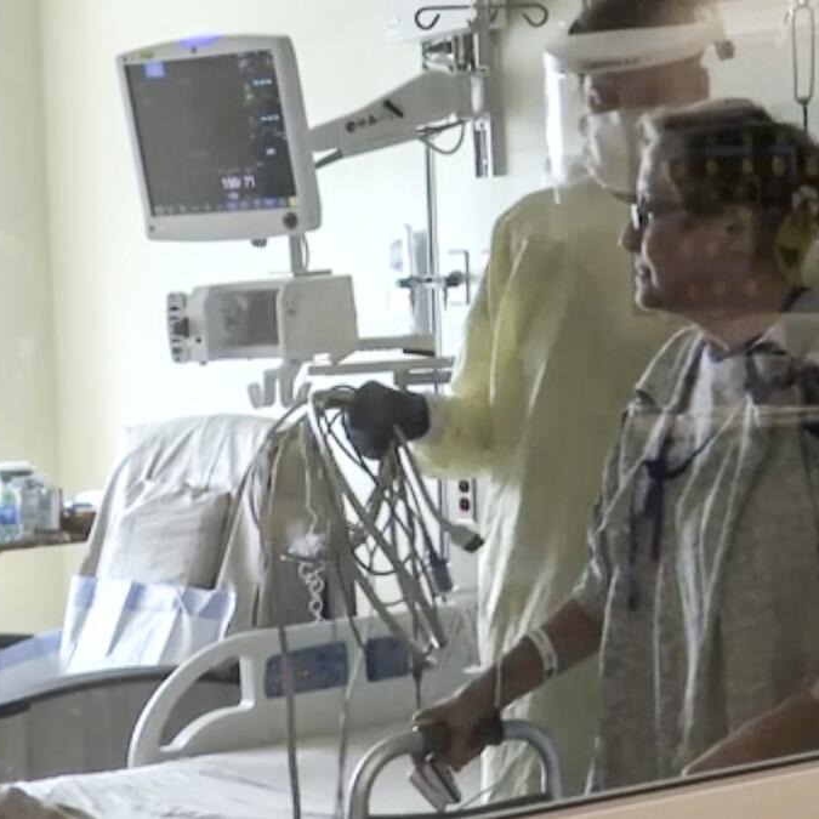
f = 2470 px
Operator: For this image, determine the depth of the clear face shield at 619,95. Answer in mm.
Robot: About 2972 mm.
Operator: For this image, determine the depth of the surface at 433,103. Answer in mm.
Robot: About 4268 mm.
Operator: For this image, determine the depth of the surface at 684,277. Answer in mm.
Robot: About 2786 mm.
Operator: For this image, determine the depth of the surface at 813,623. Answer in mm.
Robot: About 2640 mm.
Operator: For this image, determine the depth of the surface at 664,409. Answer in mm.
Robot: About 2789 mm.
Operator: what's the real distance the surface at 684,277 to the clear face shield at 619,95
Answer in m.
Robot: About 0.302 m.
